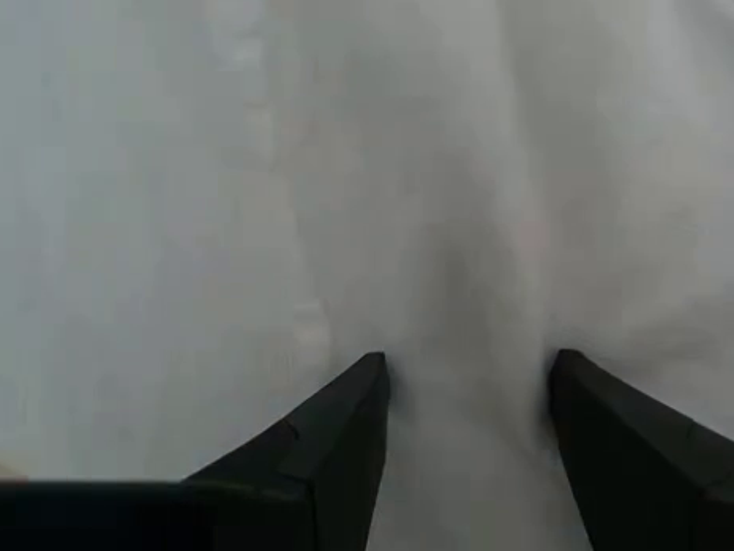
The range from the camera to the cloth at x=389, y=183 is 4 inches.
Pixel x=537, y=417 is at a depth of 4 inches.
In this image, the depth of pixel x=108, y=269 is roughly 5 inches.
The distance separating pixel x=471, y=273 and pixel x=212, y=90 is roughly 3 inches.
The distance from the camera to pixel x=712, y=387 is 4 inches.
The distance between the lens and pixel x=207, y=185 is 5 inches.
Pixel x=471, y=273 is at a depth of 4 inches.
